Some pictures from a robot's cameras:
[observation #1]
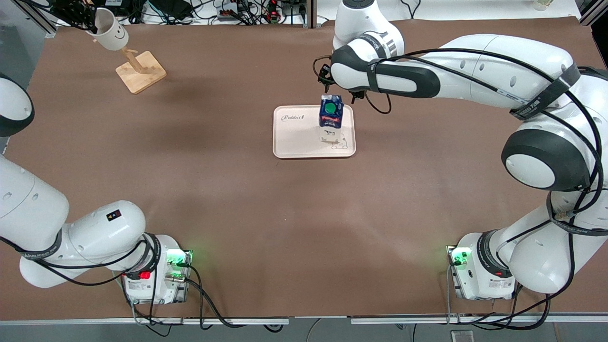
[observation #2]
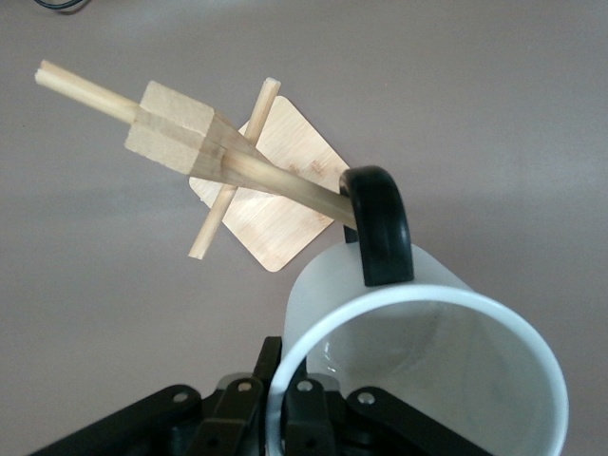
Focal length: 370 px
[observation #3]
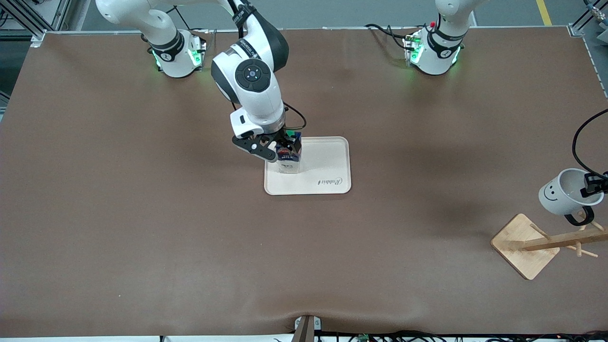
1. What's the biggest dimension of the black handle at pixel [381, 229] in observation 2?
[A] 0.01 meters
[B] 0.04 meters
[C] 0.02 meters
B
